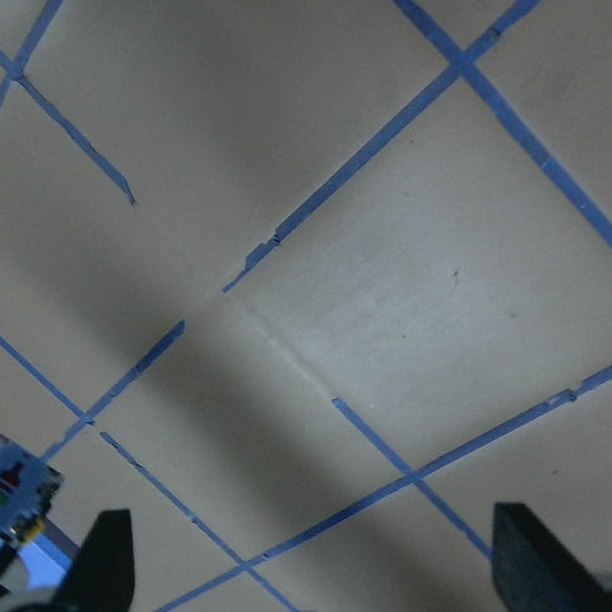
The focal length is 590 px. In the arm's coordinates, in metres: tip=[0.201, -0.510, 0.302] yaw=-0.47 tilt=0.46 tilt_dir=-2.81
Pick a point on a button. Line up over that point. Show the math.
Button: at (1, 490)
Spot straight below the gripper: (421, 220)
Offset right in the picture ~ -0.133 m
Offset up in the picture ~ -0.043 m
Picture right, in the arm's axes = (cos(yaw), sin(yaw)) = (cos(-0.47), sin(-0.47)) = (0.892, -0.453)
Picture up, in the arm's axes = (-sin(yaw), cos(yaw)) = (0.453, 0.892)
Move = offset right * picture right + offset up * picture up = -0.133 * (0.892, -0.453) + (-0.043) * (0.453, 0.892) = (-0.138, 0.022) m
New position = tip + move = (0.201, -0.510) + (-0.138, 0.022) = (0.063, -0.488) m
Length of the move = sqrt((-0.138)**2 + 0.022**2) = 0.140 m
Lined up before the move (within 0.02 m)? 0.140 >= 0.02, so no
